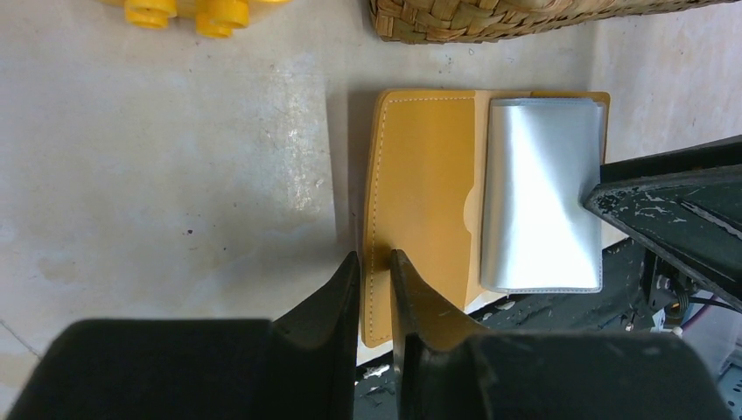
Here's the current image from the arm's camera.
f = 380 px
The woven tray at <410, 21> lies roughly 3.4 inches from the fingertips.
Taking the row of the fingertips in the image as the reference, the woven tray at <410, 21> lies above it.
